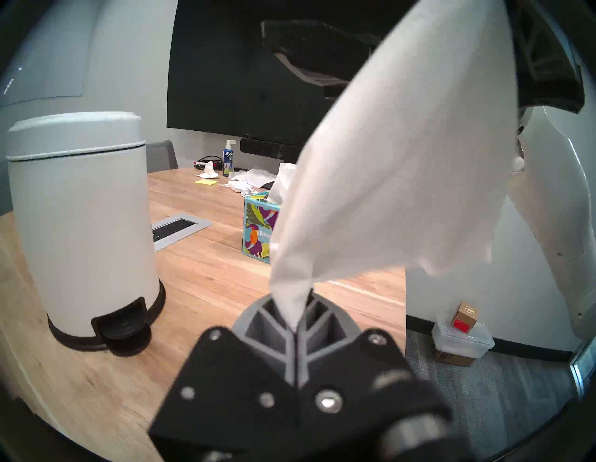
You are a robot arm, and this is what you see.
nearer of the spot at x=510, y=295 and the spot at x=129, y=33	The spot at x=510, y=295
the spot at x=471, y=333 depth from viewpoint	1098 millimetres
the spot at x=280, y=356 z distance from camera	71 millimetres
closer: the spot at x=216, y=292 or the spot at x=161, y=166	The spot at x=216, y=292
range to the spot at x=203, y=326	306 millimetres
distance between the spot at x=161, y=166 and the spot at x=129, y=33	1299 millimetres
